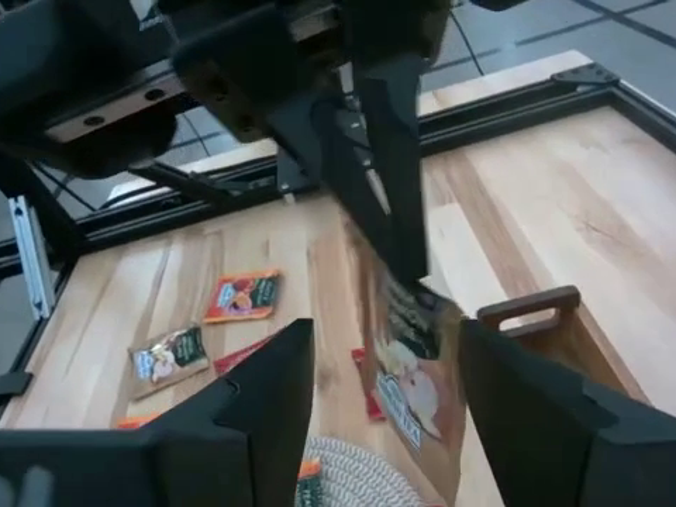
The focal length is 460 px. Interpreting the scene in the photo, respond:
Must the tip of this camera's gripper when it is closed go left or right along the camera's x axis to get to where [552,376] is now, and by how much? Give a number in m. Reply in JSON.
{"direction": "right", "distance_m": 0.023}

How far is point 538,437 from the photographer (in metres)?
0.071

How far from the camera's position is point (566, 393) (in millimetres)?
68

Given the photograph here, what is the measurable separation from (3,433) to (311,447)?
1.057 ft

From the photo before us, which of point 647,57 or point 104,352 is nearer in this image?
point 104,352

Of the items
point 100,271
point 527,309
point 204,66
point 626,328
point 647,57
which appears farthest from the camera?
point 647,57

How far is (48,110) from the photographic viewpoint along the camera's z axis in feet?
0.392

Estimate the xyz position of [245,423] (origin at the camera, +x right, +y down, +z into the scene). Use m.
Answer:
(-0.012, 0.022, 0.061)

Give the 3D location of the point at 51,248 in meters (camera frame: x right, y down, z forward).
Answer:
(-0.374, -0.006, 0.599)

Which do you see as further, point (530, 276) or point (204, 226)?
point (204, 226)

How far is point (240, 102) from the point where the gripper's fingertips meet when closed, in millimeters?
69

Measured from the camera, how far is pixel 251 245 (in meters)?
0.540

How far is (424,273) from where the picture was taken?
0.399 feet

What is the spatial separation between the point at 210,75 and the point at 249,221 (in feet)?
1.549

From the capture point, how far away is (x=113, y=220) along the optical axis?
2.102ft

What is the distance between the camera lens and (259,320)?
450 mm

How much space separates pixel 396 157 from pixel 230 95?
4.5 centimetres

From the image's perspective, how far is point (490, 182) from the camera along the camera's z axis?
512mm

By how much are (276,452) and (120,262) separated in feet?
1.910

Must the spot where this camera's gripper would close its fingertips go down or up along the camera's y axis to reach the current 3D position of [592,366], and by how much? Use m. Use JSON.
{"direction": "down", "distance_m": 0.056}

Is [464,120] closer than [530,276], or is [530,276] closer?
[530,276]

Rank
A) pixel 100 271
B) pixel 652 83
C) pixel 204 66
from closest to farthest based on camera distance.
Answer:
pixel 204 66 < pixel 100 271 < pixel 652 83

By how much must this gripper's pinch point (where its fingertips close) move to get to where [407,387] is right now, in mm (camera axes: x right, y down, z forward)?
(9, 21, 25)

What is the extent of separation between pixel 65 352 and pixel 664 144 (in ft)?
2.215

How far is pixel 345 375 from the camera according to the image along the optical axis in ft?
1.243

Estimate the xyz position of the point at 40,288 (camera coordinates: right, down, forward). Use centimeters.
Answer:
(-35.9, 4.2, 55.3)
